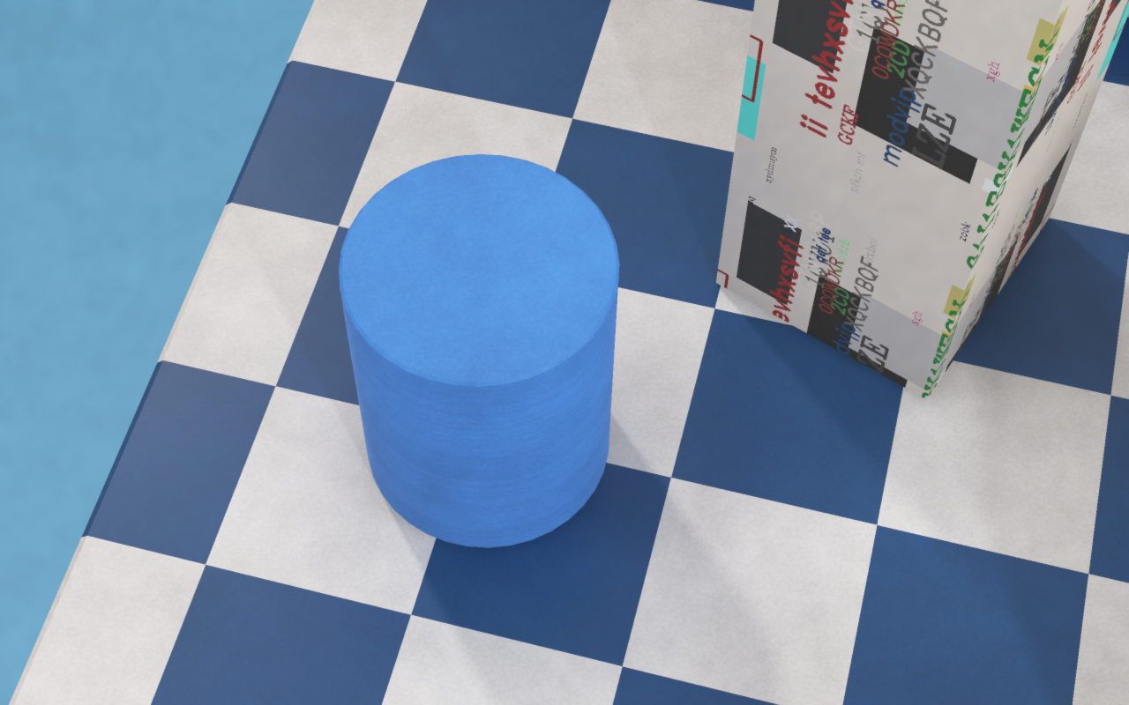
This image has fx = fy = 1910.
Operator: What's the straight distance from the spot at (920, 4) over to the cylinder at (482, 345), in cm? Roughly is fine. Don't use digits.
Robot: Twelve centimetres.
Operator: Tell me the distance from the viewpoint to the cylinder at (482, 345). Answer in cm. Roughly is fine. Don't use digits.
Robot: Forty-one centimetres.
Operator: Is the spot at (920, 4) nearer to the camera than the spot at (886, 237), or the other way round?
Robot: The spot at (920, 4).
Operator: Which one is farther, camera-wise: the spot at (73, 354) or the spot at (438, 665)?
Robot: The spot at (73, 354).
Operator: If I drew a straight line from the spot at (512, 337) to the spot at (73, 354), how long would it be, in cm? Roughly is fine. Don't use digits.
Robot: One hundred twenty centimetres.
Operator: Depth to the spot at (775, 24), please. Answer in cm. Roughly is fine. Don't use digits.
Robot: Forty-two centimetres.
Operator: What is the distance between the camera and the spot at (536, 182), in cm? Roughly is fine. Don't use digits.
Robot: Forty-three centimetres.
Operator: Tell me the distance between the camera and the spot at (512, 337). Answer in cm. Roughly is fine. Don't use digits.
Robot: Forty-one centimetres.
